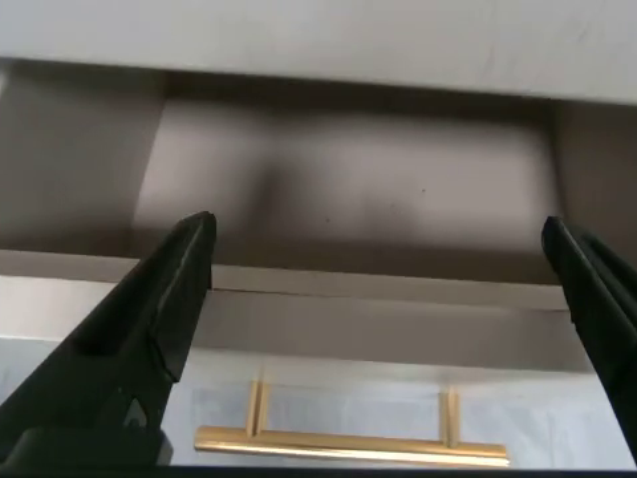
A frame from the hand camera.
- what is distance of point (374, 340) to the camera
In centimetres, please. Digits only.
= 15.2
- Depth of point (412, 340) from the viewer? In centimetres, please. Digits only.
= 15.1
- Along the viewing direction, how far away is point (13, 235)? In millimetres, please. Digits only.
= 213
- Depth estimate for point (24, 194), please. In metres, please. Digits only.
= 0.217
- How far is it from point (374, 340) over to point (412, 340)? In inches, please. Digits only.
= 0.5
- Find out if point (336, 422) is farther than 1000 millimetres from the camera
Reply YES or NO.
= NO
